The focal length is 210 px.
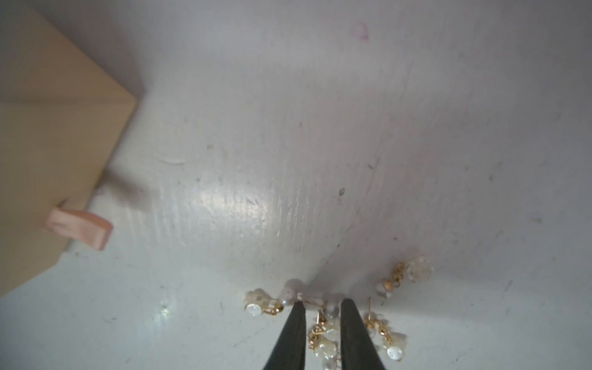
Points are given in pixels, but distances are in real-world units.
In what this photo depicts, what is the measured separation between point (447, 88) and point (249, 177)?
0.07m

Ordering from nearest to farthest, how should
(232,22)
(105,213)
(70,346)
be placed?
(232,22) < (105,213) < (70,346)

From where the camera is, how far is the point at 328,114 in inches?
2.71

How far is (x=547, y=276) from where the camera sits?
3.50 inches

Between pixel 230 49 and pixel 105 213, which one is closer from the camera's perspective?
pixel 230 49

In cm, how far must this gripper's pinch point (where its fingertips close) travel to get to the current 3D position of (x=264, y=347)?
4.1

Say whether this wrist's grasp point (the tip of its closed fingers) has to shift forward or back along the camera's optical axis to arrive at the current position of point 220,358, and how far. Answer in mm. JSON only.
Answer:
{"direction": "forward", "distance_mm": 22}

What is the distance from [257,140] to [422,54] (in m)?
0.06

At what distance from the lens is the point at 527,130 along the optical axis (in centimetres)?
6.9

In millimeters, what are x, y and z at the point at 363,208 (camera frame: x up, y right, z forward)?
(-7, 23, 80)

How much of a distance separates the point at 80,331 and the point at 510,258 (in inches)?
8.39

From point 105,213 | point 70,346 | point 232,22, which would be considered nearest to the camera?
point 232,22

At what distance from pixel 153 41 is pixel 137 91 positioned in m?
0.02

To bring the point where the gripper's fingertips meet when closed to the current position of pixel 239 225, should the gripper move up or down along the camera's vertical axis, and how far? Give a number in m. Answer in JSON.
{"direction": "up", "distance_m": 0.037}

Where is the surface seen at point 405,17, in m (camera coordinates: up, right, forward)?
(0.046, 0.029, 0.059)

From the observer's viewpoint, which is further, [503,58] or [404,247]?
[404,247]

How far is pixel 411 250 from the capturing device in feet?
0.28

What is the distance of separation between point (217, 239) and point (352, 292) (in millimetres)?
64

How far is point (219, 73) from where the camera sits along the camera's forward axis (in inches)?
2.56

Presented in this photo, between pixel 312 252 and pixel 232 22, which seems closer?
pixel 232 22

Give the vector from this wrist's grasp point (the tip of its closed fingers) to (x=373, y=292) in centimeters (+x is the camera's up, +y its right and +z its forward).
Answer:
(0.8, 2.7, 0.0)

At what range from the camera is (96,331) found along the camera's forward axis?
0.365 feet

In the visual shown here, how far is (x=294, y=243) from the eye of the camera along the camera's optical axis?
8.7 centimetres

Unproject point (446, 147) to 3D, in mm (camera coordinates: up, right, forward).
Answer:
(14, 50, 71)

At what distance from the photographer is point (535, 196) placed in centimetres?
7.6

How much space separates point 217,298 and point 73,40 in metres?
0.10

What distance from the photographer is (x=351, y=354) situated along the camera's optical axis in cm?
6.5
